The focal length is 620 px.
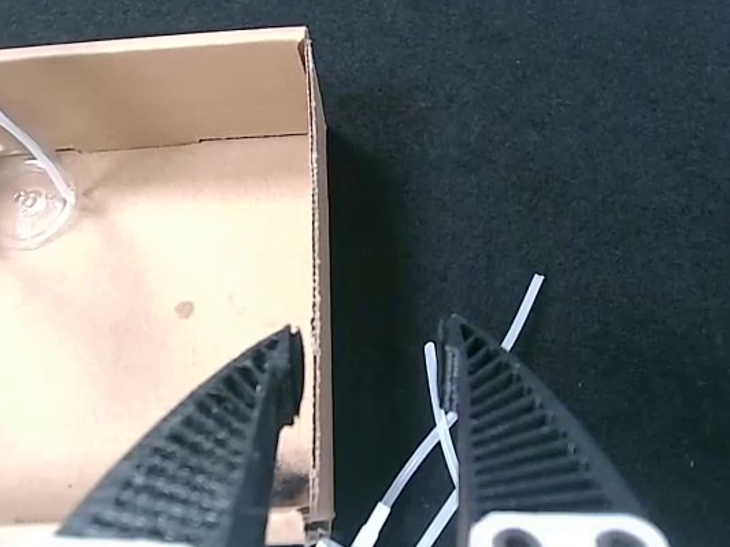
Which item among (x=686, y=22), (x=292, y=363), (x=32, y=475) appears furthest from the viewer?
(x=686, y=22)

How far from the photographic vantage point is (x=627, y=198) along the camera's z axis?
21.9 centimetres

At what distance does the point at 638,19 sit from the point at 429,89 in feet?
0.290

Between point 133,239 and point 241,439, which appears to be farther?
point 133,239

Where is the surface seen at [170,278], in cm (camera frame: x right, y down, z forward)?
(-6.9, 0.2, 22.0)

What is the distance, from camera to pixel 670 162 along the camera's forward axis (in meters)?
0.223

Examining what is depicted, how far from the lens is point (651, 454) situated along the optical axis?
18.8 cm

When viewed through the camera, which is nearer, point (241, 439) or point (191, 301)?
point (241, 439)

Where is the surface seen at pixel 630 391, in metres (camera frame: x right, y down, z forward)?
(0.083, 0.037, 0.195)

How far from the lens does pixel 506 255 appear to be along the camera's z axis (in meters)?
0.215

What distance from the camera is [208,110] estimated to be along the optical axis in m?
0.225

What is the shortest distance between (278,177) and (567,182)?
0.346 ft

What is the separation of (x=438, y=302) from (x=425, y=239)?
24 mm

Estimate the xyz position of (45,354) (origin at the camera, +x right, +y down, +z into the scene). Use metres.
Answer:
(-0.109, 0.028, 0.214)

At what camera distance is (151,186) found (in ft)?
0.773

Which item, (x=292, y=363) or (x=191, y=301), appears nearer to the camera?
(x=292, y=363)

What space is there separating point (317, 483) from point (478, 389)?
0.042 metres

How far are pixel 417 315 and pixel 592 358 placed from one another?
0.057 m

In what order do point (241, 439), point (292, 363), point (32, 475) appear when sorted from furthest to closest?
point (32, 475) > point (292, 363) > point (241, 439)

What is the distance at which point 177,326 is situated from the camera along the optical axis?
0.700 feet

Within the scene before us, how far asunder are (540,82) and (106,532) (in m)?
0.217

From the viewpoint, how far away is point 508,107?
9.34 inches

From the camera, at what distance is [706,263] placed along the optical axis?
0.684ft
